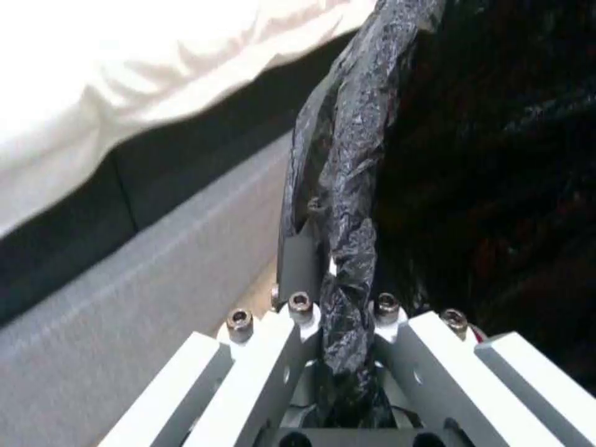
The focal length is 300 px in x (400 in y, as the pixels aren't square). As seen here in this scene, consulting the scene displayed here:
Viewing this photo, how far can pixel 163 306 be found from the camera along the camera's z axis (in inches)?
17.81

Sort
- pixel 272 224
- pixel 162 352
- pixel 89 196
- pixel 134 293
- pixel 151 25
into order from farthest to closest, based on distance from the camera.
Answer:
pixel 272 224
pixel 162 352
pixel 134 293
pixel 89 196
pixel 151 25

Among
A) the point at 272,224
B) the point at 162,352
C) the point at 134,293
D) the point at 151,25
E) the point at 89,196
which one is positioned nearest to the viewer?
the point at 151,25

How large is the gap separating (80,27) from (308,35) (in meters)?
0.32

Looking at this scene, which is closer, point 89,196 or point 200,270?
point 89,196

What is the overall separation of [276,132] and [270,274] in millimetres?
220

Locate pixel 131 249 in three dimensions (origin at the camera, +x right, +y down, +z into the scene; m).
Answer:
(-0.229, 0.023, 0.410)

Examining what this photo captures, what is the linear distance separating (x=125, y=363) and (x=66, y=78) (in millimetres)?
306

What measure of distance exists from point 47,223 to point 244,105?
0.28m

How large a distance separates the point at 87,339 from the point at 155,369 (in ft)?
0.40

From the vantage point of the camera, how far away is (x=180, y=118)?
14.45 inches

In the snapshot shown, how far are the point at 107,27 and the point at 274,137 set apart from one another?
332mm

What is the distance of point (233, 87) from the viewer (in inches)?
16.12

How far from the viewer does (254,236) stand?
0.58 meters

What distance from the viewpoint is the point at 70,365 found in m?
0.37

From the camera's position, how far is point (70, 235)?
352mm

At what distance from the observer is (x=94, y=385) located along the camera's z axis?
0.41 m

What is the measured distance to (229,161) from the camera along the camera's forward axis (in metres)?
0.51

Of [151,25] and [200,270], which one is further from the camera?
[200,270]

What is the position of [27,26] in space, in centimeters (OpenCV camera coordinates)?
(-20.4, -11.3, 22.5)

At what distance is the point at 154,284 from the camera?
0.43 metres

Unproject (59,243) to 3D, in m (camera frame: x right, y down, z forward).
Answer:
(-0.277, 0.014, 0.346)

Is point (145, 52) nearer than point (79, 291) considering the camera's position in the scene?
Yes
